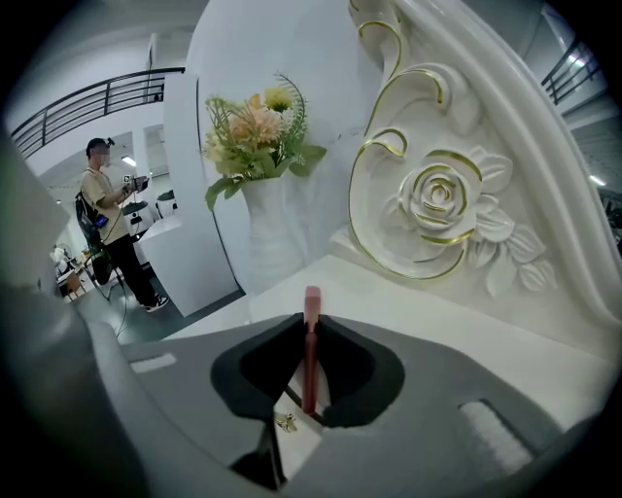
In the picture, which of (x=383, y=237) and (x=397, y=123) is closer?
(x=397, y=123)

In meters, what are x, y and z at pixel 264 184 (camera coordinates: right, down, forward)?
(-0.054, -0.072, 0.163)

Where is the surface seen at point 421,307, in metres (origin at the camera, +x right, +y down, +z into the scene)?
(0.103, 0.058, 0.113)

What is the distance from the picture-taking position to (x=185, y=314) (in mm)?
1045

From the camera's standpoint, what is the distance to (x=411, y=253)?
0.120 metres

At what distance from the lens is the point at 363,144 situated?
11.3cm

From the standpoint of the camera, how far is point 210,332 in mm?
191

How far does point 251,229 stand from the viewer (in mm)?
192

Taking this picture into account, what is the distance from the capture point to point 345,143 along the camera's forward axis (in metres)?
0.163

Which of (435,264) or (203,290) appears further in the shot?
(203,290)

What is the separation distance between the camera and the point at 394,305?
121mm

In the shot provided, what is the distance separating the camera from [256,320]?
12.1 centimetres

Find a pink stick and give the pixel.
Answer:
[312,327]

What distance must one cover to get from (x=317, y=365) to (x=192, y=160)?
4.232 feet

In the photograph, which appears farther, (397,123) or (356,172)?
(356,172)

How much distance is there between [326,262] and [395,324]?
0.112 m

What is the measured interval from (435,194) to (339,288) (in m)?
0.120

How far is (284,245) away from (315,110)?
0.659 ft
